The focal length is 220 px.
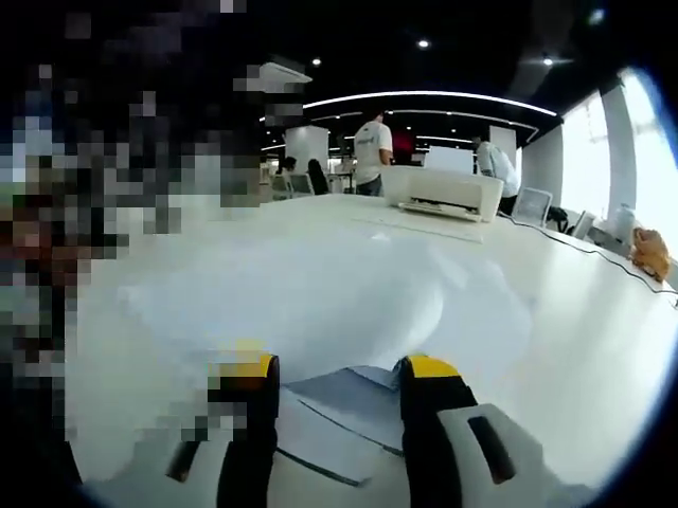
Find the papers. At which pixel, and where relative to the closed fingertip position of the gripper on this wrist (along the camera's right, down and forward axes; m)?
(318, 302), offset (-0.030, -0.017, 0.058)

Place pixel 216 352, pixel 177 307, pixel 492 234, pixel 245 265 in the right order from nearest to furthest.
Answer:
pixel 216 352, pixel 177 307, pixel 245 265, pixel 492 234

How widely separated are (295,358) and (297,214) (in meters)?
0.51

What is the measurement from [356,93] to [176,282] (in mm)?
4572

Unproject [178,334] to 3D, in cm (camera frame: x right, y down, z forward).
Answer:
(-12.2, 5.9, 12.8)

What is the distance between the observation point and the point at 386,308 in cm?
17.6

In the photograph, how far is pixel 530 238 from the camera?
1.448ft

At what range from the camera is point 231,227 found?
46.0cm

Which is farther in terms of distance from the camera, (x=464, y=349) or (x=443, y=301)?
(x=443, y=301)

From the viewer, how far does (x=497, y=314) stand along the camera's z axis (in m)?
0.16

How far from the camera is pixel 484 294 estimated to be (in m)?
0.19

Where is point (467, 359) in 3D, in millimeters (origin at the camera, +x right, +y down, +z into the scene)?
(82, 66, 116)

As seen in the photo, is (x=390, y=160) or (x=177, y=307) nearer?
(x=177, y=307)

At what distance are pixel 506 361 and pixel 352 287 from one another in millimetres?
151

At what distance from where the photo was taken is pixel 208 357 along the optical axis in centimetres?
11.4

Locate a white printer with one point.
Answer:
(445, 193)

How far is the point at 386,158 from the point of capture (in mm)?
1955

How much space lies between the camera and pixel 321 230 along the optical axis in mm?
420

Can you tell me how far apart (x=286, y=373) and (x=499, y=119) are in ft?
18.78
